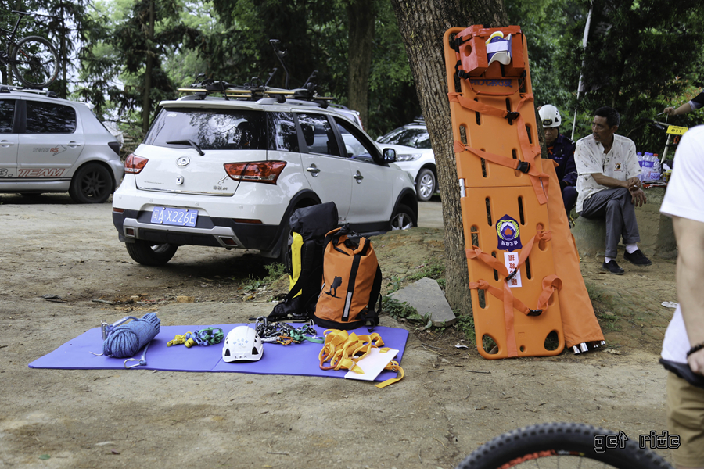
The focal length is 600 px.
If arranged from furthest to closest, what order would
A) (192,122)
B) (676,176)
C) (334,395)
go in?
(192,122)
(334,395)
(676,176)

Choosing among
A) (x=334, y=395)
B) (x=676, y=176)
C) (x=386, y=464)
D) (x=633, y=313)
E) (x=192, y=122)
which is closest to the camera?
(x=676, y=176)

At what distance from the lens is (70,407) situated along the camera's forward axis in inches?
128

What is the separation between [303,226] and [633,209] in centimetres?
357

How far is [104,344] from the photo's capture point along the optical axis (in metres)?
4.04

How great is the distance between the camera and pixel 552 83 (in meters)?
25.9

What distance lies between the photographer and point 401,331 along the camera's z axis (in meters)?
4.63

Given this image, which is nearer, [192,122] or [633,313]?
[633,313]

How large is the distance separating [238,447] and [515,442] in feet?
5.45

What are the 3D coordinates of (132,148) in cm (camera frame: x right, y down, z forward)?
(-753, -297, 2077)

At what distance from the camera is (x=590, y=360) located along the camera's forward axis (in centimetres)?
419

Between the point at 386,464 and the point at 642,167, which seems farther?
the point at 642,167

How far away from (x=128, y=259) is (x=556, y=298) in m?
5.21

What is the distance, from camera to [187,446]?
2854mm

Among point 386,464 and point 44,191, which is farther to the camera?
point 44,191

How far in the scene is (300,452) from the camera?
2.83m

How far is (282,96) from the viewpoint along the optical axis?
6355mm

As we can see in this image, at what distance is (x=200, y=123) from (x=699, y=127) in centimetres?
510

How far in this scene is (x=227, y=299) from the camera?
19.4 feet

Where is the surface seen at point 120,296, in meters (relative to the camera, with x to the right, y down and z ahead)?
(-2.26, 0.61, 5.90)

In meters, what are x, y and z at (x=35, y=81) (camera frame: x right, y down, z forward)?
(-8.38, -4.05, 16.02)

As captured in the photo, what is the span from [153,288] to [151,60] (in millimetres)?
16898

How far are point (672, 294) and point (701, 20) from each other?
220 inches
